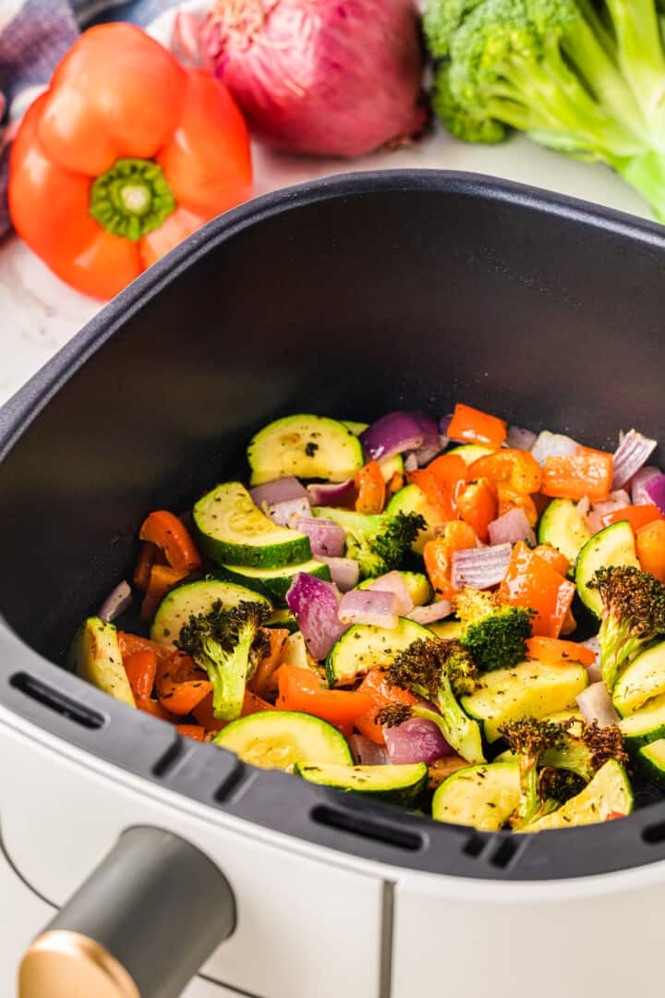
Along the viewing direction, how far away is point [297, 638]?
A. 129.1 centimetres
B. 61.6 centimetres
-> B
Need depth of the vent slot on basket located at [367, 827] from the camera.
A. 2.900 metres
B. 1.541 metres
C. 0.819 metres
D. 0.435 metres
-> D
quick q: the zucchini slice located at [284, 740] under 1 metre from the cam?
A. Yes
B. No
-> A
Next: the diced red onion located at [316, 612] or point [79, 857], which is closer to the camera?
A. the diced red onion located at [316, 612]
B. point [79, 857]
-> B
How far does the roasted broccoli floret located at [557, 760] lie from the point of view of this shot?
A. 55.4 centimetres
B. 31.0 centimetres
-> A
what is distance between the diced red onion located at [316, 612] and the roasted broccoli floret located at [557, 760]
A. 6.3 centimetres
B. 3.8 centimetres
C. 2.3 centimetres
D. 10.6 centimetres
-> D
